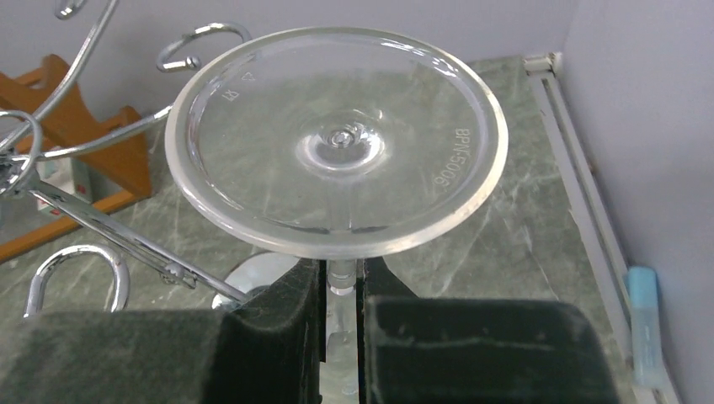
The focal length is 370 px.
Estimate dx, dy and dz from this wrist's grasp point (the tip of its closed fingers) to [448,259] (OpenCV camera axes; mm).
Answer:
(105, 51, 278)

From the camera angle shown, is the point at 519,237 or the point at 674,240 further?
the point at 519,237

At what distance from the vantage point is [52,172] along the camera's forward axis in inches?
20.96

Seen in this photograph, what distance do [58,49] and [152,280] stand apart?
38.3 centimetres

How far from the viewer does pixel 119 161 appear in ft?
1.665

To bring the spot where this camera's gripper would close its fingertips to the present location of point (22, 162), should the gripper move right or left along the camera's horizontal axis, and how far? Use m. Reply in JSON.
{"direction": "left", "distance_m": 0.146}

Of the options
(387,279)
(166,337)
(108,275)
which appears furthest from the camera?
(108,275)

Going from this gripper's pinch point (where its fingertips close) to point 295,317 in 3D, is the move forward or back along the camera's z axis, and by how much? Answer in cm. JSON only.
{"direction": "back", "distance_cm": 7.9}

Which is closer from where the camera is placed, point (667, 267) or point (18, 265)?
point (667, 267)

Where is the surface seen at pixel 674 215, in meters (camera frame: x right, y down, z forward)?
(0.295, 0.014, 0.343)

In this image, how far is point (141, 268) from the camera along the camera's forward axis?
49.3cm

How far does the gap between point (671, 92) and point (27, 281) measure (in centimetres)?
81.2

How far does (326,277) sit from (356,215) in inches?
1.49

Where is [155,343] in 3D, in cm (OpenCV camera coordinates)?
(-1.8, 1.3, 3.2)

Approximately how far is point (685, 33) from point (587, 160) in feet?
0.606

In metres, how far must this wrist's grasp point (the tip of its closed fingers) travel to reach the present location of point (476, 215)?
0.332

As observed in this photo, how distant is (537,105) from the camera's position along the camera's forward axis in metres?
0.508

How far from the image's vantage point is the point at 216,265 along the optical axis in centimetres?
47.5

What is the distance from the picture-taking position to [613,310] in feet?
1.227

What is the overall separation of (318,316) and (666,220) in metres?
0.401

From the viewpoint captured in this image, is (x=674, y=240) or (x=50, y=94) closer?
(x=674, y=240)

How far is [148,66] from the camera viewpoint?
1.882 feet

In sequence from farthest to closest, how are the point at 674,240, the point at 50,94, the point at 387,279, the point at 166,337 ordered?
the point at 50,94 > the point at 674,240 > the point at 387,279 > the point at 166,337

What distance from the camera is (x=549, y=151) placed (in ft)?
1.546

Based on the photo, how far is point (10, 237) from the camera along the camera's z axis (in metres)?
0.555

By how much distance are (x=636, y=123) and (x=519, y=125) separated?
0.454ft

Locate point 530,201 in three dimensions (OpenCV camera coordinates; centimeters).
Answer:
(20.3, 0.1, 44.4)
